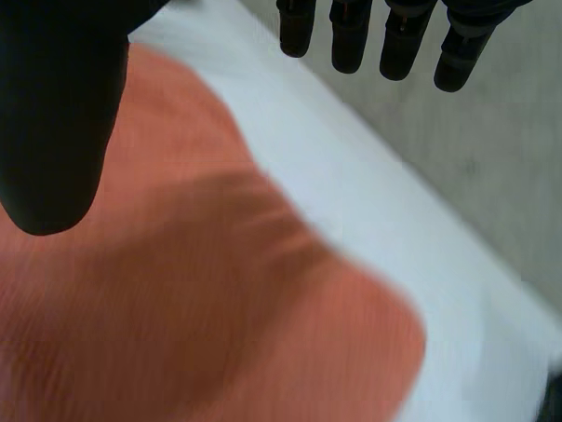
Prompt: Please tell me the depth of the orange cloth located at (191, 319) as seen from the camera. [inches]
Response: 7.5 in.

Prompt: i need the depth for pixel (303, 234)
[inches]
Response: 11.8 in.

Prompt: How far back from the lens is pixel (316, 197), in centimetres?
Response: 36.2 cm.

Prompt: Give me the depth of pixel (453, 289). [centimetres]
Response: 40.8 cm.

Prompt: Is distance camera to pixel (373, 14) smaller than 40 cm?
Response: Nope.

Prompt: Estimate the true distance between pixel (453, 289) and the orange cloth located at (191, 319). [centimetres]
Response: 32.4 cm.

